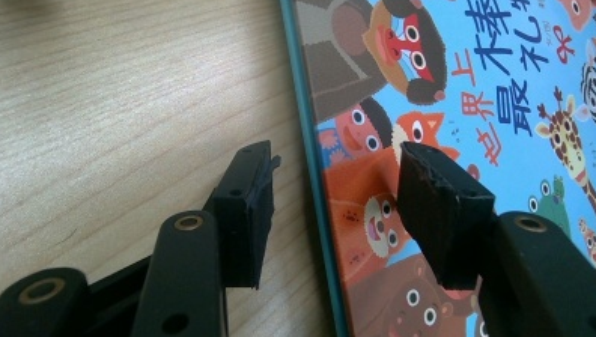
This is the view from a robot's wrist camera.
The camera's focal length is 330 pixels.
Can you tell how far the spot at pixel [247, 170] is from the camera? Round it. About 0.08 m from the camera.
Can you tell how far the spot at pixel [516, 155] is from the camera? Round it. About 0.15 m from the camera.
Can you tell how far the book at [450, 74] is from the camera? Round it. About 0.13 m from the camera.
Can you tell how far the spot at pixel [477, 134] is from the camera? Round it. About 0.14 m from the camera.
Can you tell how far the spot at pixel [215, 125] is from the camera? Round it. About 0.10 m from the camera.
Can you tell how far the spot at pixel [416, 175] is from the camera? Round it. About 0.09 m from the camera.
